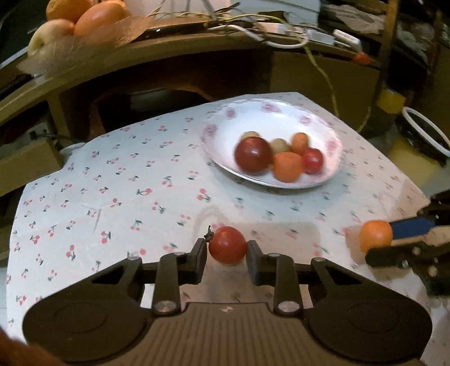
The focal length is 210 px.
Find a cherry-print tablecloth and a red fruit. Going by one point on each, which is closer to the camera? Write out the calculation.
Cherry-print tablecloth: at (118, 180), depth ≈ 23.6 cm
Red fruit: at (227, 245), depth ≈ 14.1 cm
Depths: 14.1 < 23.6
Closer: red fruit
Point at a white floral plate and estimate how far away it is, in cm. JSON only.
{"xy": [269, 118], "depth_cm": 30.3}
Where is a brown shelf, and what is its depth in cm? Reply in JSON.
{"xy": [157, 56], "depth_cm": 25.1}
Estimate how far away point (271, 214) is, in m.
0.210
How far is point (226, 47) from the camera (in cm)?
28.9
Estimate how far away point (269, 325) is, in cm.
5.1
